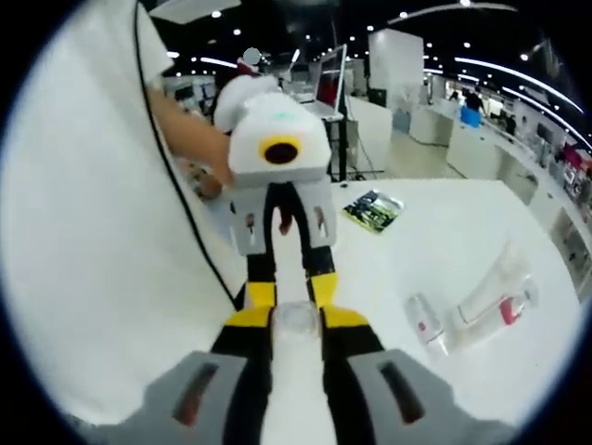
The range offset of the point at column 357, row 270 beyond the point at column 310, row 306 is 8.5 in.
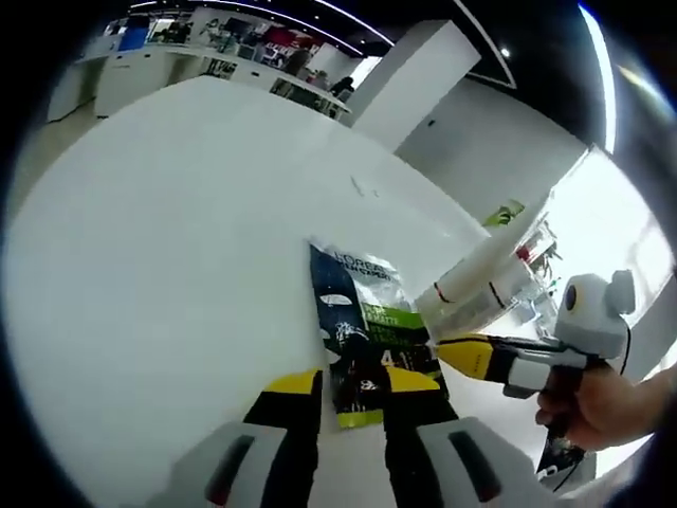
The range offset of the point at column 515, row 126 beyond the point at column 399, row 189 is 50.4 in.
